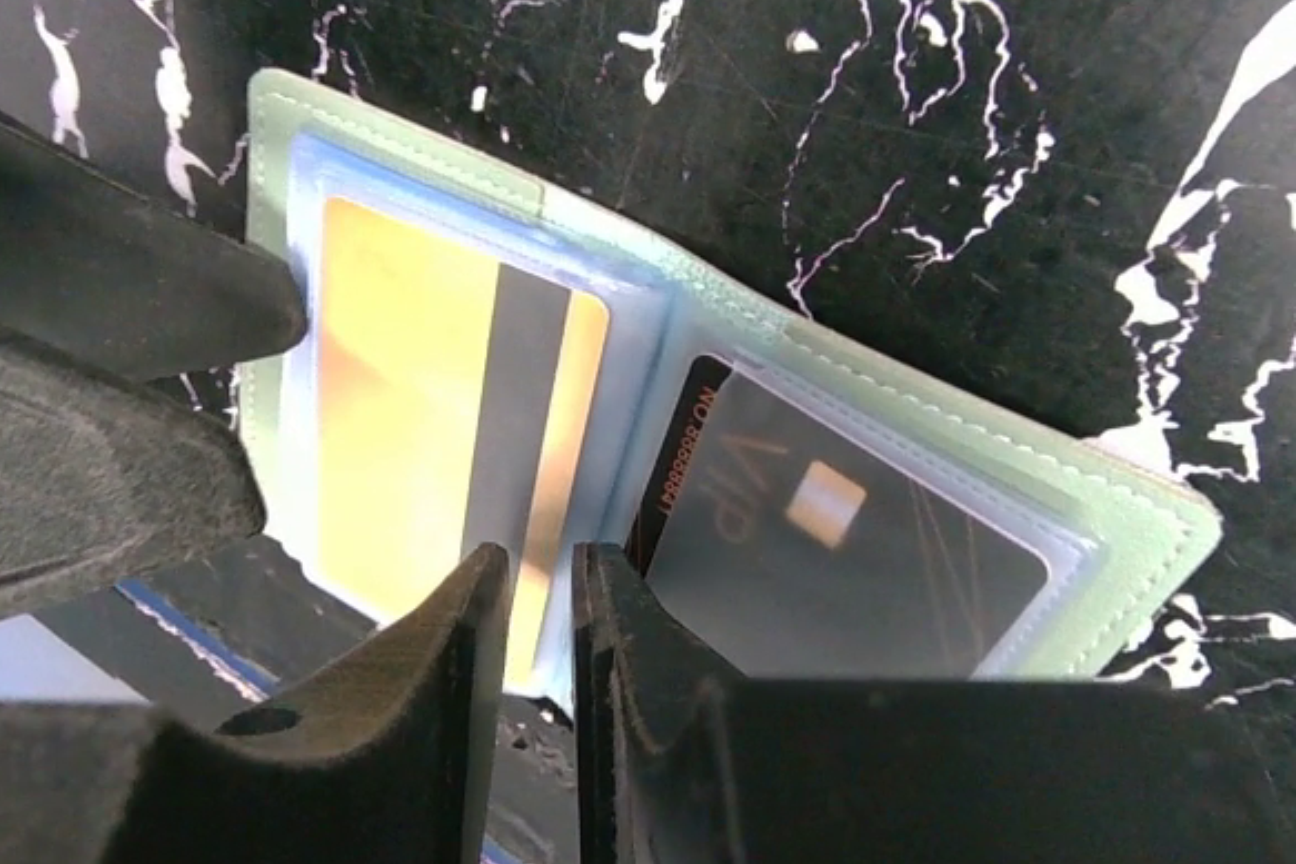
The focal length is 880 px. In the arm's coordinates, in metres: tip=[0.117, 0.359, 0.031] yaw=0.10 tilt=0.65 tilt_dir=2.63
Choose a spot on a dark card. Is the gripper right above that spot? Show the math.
Dark card: at (785, 540)
Where the gripper would land: (558, 539)
Offset right in the image ≈ 0.040 m
Offset up in the image ≈ 0.014 m
Image right, in the arm's axes = (cos(yaw), sin(yaw)) = (cos(0.10), sin(0.10)) = (0.995, 0.100)
Image up, in the arm's axes = (-sin(yaw), cos(yaw)) = (-0.100, 0.995)
Move = offset right × image right + offset up × image up = 0.040 × (0.995, 0.100) + 0.014 × (-0.100, 0.995) = (0.038, 0.018) m
New position = tip + move = (0.117, 0.359) + (0.038, 0.018) = (0.155, 0.377) m
Length of the move = √(0.038² + 0.018²) = 0.042 m
Lined up (within 0.02 m)? 0.042 ≥ 0.02, so no
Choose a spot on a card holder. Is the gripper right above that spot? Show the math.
Card holder: at (507, 363)
Where the gripper would land: (558, 539)
Offset right in the image ≈ -0.010 m
Offset up in the image ≈ 0.031 m
Image right, in the arm's axes = (cos(yaw), sin(yaw)) = (cos(0.10), sin(0.10)) = (0.995, 0.100)
Image up, in the arm's axes = (-sin(yaw), cos(yaw)) = (-0.100, 0.995)
Move = offset right × image right + offset up × image up = -0.010 × (0.995, 0.100) + 0.031 × (-0.100, 0.995) = (-0.013, 0.030) m
New position = tip + move = (0.117, 0.359) + (-0.013, 0.030) = (0.104, 0.389) m
Length of the move = √((-0.013)² + 0.030²) = 0.033 m
Lined up (within 0.02 m)? 0.033 ≥ 0.02, so no
